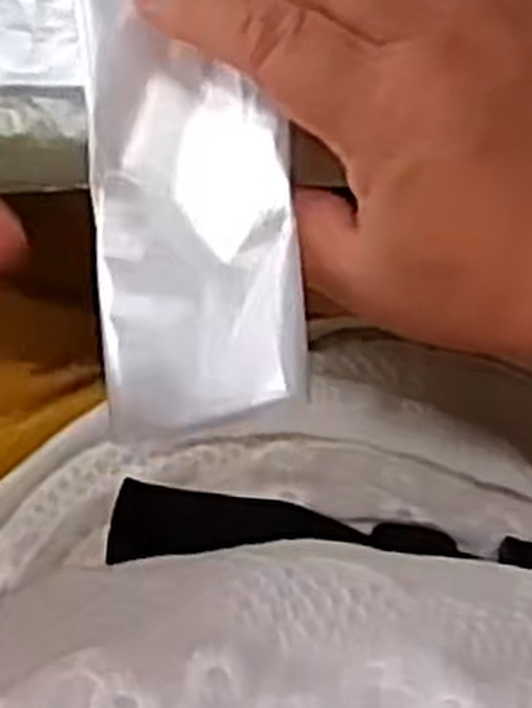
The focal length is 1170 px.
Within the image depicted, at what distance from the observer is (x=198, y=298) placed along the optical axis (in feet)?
1.117

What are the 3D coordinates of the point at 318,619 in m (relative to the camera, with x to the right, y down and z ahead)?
(0.013, 0.068, 0.293)

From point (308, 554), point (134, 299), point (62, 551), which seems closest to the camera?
point (308, 554)

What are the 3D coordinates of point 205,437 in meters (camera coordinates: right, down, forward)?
(-0.021, 0.030, 0.412)

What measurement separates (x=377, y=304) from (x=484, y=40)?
75 mm

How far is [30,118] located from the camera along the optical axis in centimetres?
36.8

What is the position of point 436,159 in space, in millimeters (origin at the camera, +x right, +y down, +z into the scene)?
(44, -50, 309)

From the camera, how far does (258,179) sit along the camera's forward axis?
0.345 m

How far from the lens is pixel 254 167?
34.6 centimetres

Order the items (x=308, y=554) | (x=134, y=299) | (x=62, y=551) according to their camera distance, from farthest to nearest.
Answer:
1. (x=62, y=551)
2. (x=134, y=299)
3. (x=308, y=554)

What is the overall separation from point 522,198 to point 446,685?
5.12 inches

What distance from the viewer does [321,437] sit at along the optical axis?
400 mm

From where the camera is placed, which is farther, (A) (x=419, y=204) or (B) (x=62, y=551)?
(B) (x=62, y=551)

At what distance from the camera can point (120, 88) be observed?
1.181ft

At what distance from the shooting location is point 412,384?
1.407 ft

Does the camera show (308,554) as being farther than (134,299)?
No

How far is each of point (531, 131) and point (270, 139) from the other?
7.8 centimetres

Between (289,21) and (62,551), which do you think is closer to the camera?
(289,21)

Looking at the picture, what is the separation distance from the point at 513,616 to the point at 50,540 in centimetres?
16.5

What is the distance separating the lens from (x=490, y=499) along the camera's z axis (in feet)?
1.277

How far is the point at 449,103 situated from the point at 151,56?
3.94 inches

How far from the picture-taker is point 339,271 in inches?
13.18

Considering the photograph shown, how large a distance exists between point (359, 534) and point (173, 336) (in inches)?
3.41
